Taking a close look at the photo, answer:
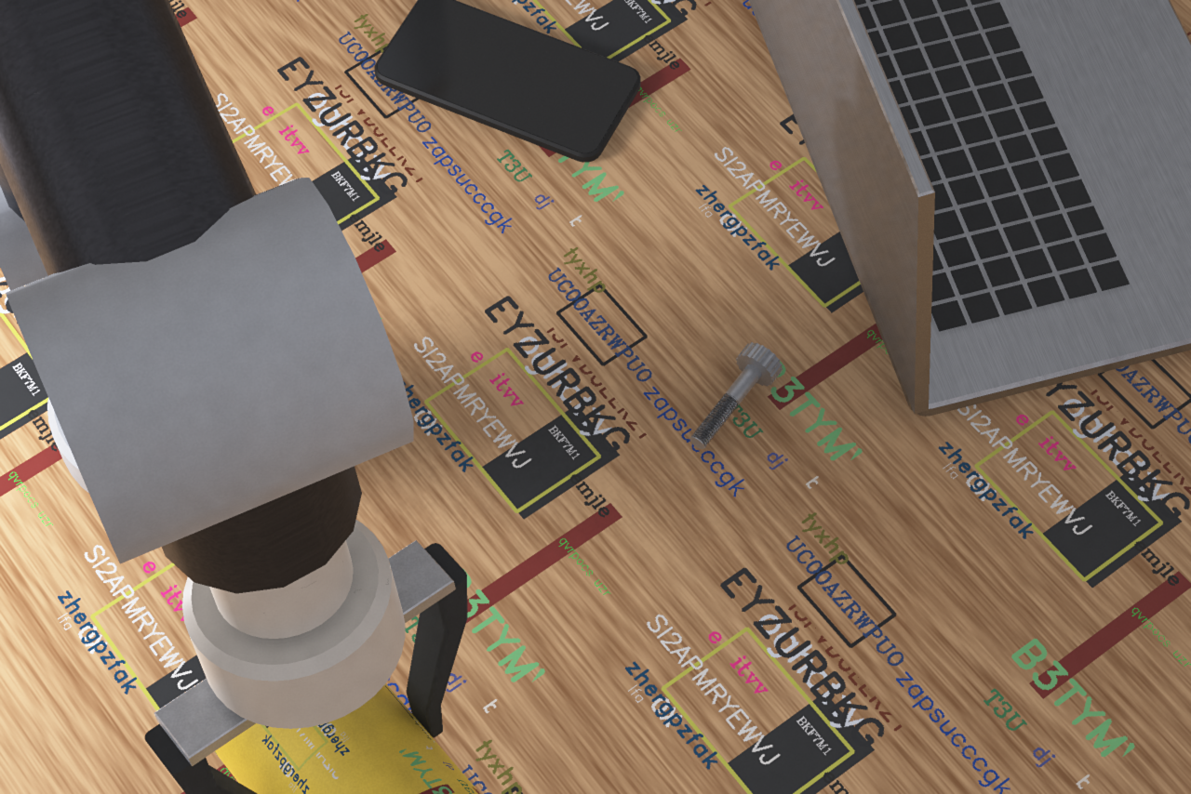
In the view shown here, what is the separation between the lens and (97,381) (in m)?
0.65

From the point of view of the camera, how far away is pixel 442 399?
129.8 cm

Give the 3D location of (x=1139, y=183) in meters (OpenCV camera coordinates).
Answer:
(0.308, -0.121, 1.346)

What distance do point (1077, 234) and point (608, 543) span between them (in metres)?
0.32

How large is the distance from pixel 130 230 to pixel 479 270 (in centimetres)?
67.0

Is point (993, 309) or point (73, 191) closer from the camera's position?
point (73, 191)

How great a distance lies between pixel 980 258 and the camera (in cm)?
132.3

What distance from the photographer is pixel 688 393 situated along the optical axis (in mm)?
1297

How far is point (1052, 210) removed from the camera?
1337 millimetres

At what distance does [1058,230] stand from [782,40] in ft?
0.62

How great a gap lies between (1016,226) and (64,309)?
2.552ft

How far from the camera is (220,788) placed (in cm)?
82.2

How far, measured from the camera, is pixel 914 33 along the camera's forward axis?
1.40m

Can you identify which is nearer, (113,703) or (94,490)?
(94,490)

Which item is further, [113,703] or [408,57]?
[408,57]

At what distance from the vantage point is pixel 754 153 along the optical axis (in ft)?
4.51

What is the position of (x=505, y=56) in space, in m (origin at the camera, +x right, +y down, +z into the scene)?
(-0.053, -0.201, 1.403)
